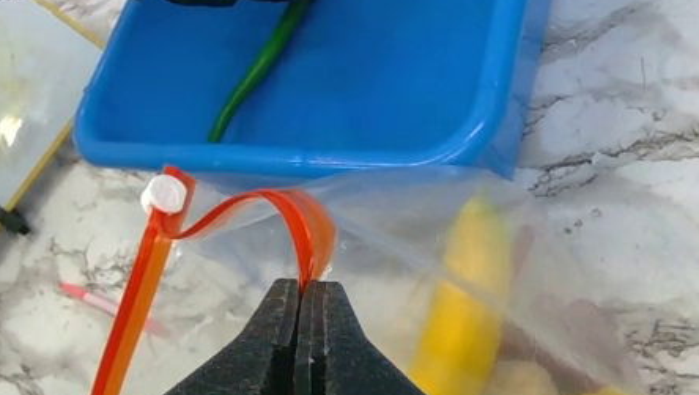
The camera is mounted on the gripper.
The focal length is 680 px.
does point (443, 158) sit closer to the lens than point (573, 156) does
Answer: Yes
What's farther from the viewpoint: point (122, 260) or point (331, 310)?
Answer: Point (122, 260)
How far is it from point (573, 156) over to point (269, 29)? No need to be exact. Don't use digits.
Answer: Thirty centimetres
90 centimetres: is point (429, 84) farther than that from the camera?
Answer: No
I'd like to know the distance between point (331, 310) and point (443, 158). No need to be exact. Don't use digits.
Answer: Twenty-one centimetres
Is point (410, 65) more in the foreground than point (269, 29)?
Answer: Yes
